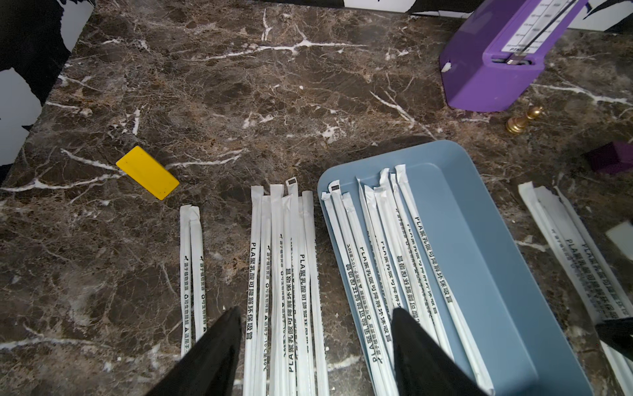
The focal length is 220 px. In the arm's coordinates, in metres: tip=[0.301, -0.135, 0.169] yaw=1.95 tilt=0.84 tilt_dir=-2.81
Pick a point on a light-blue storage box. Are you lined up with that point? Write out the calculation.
Light-blue storage box: at (479, 257)
Where the gripper would land if it went straight down: (302, 298)
Offset right in the picture ≈ 0.209 m
Offset up in the picture ≈ 0.041 m
Picture right, in the arm's axes = (cos(yaw), sin(yaw)) = (cos(1.95), sin(1.95)) = (-0.370, 0.929)
Picture up, in the arm's axes = (-sin(yaw), cos(yaw)) = (-0.929, -0.370)
Move = offset right × picture right + offset up × picture up = 0.209 × (-0.370, 0.929) + 0.041 × (-0.929, -0.370) = (-0.115, 0.179) m
New position = tip + move = (0.301, -0.135) + (-0.115, 0.179) = (0.186, 0.044) m
Length of the move = √((-0.115)² + 0.179²) = 0.213 m
Lined up (within 0.02 m)? 0.213 ≥ 0.02, so no
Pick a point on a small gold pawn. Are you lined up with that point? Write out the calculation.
Small gold pawn: at (520, 120)
Where the gripper would land if it went straight down: (302, 298)
Offset right in the picture ≈ 0.305 m
Offset up in the picture ≈ 0.213 m
Picture right, in the arm's axes = (cos(yaw), sin(yaw)) = (cos(1.95), sin(1.95)) = (-0.370, 0.929)
Picture up, in the arm's axes = (-sin(yaw), cos(yaw)) = (-0.929, -0.370)
Move = offset right × picture right + offset up × picture up = 0.305 × (-0.370, 0.929) + 0.213 × (-0.929, -0.370) = (-0.311, 0.205) m
New position = tip + move = (0.301, -0.135) + (-0.311, 0.205) = (-0.010, 0.070) m
Length of the move = √((-0.311)² + 0.205²) = 0.372 m
Lined up (within 0.02 m)? 0.372 ≥ 0.02, so no
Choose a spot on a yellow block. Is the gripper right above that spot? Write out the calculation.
Yellow block: at (146, 171)
Where the gripper would land if it went straight down: (302, 298)
Offset right in the picture ≈ -0.182 m
Offset up in the picture ≈ 0.125 m
Picture right, in the arm's axes = (cos(yaw), sin(yaw)) = (cos(1.95), sin(1.95)) = (-0.370, 0.929)
Picture up, in the arm's axes = (-sin(yaw), cos(yaw)) = (-0.929, -0.370)
Move = offset right × picture right + offset up × picture up = -0.182 × (-0.370, 0.929) + 0.125 × (-0.929, -0.370) = (-0.049, -0.215) m
New position = tip + move = (0.301, -0.135) + (-0.049, -0.215) = (0.252, -0.350) m
Length of the move = √((-0.049)² + (-0.215)²) = 0.221 m
Lined up (within 0.02 m)? 0.221 ≥ 0.02, so no
